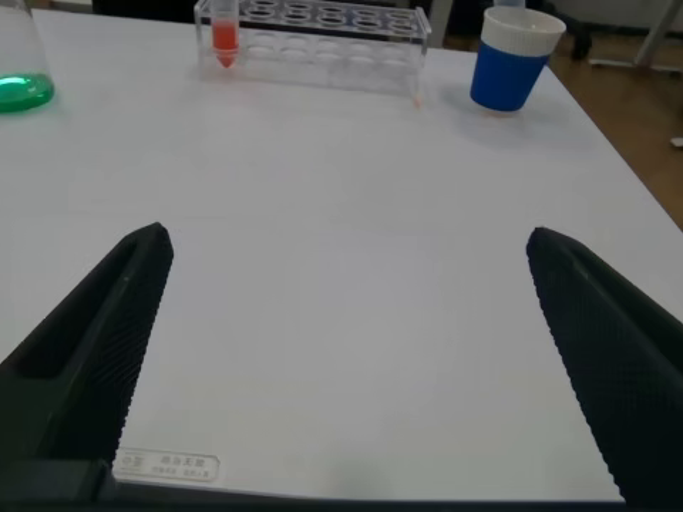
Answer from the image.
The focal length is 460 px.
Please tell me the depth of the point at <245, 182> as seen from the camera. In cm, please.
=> Close to 37cm.
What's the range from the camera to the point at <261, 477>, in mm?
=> About 210mm.
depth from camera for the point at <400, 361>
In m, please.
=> The point at <400, 361> sits about 0.27m away.
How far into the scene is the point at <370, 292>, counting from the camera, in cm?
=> About 30cm from the camera.
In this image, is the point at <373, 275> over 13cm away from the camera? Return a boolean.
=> True
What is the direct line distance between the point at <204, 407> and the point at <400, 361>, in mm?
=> I'd say 111mm.
